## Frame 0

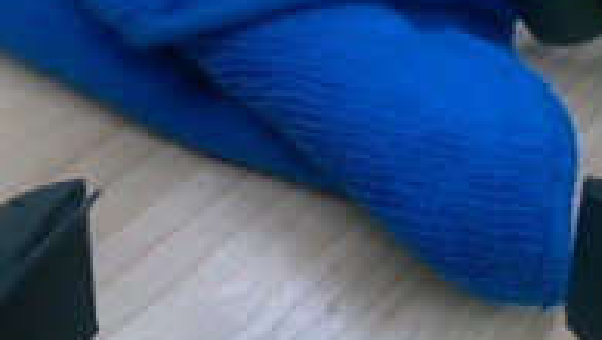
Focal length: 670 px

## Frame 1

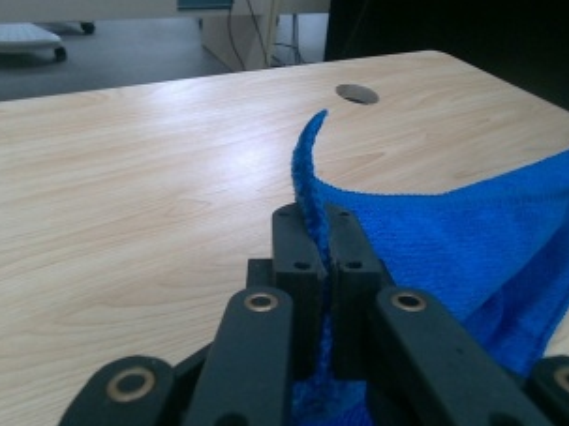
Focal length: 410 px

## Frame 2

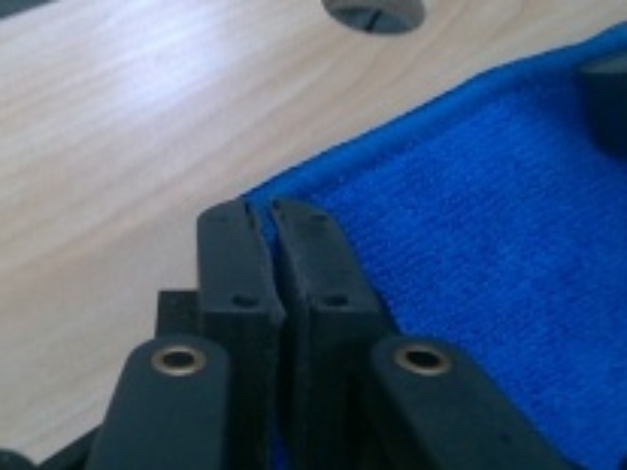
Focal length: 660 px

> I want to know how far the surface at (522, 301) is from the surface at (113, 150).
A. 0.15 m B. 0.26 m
A
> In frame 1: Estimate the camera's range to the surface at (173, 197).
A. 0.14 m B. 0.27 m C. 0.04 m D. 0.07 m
B
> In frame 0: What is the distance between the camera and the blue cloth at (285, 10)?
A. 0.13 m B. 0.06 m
A
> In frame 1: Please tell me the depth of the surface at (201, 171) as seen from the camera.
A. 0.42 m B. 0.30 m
B
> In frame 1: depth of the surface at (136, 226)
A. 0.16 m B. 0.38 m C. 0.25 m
C
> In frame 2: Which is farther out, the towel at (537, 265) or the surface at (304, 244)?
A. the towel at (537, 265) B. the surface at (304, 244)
A
